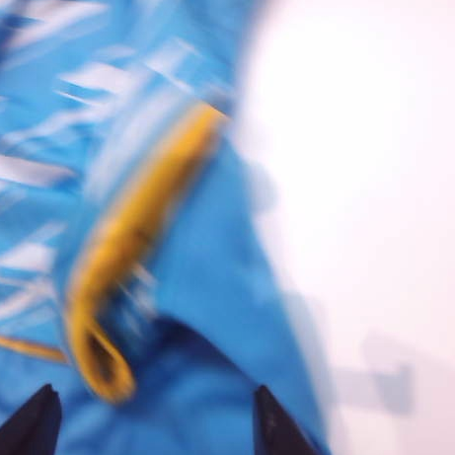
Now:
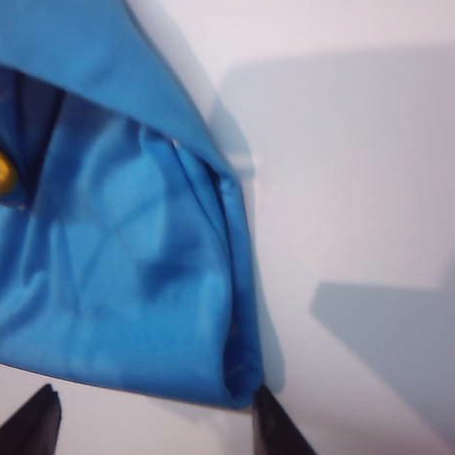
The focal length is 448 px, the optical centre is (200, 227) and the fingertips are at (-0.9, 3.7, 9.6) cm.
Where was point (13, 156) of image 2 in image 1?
[136, 371]
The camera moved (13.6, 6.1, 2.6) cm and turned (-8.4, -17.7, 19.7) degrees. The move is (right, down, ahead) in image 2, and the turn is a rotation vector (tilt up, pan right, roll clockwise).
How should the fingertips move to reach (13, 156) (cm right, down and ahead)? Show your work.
In image 1: (136, 371)
Lens distortion: small
Without the rotation = (136, 371) rotated by (8.4, 17.7, -19.7) degrees = (314, 293)
Disparity in x = 314 - 13 = 301 px
Pixels from centre = 314 - 200 = 114 px
Depth = (focal length * move right - pixels from centre * move ahead) / disparity = (448 * 13.6 - 114 * 2.6) / 301 = (6092.8 - 296.4) / 301 = 5796.4 / 301 = 19.3 cm
Right of the camera = (x - centre x) * depth / focal length = (13 - 200) * 19.3 / 448 = -8.1 cm
Down from the camera = (y - centre y) * depth / focal length = (156 - 227) * 19.3 / 448 = -3.1 cm
From the fingertips = (right, down, depth) - fingertips = (-8.1, -3.1, 19.3) - (-0.9, 3.7, 9.6) = (-7.2, -6.8, 9.7) cm
If I closed now, would that point be between the fingertips? no
